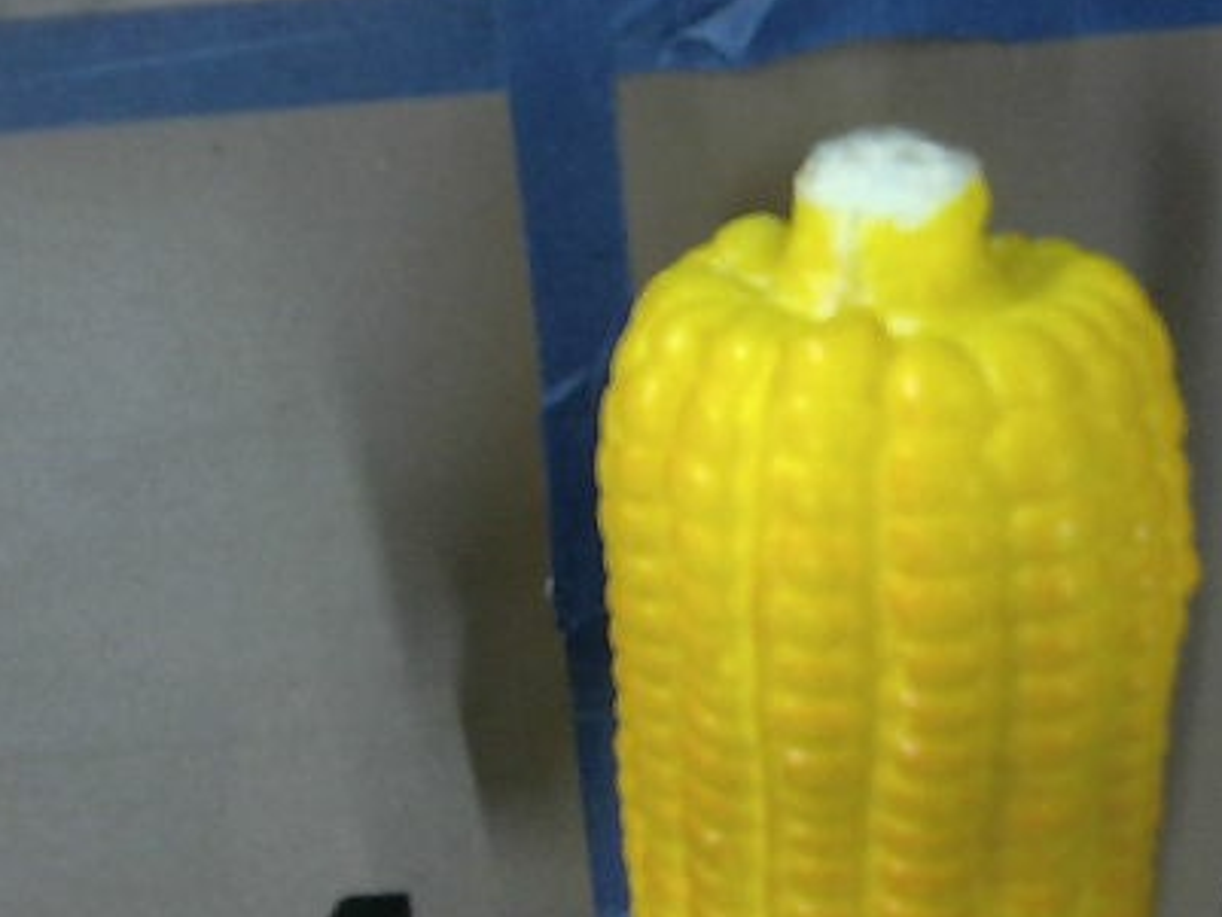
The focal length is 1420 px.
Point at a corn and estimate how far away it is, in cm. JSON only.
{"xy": [894, 476], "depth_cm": 10.0}
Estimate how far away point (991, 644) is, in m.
0.103
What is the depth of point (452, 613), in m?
0.153
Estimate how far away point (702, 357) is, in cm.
10.9
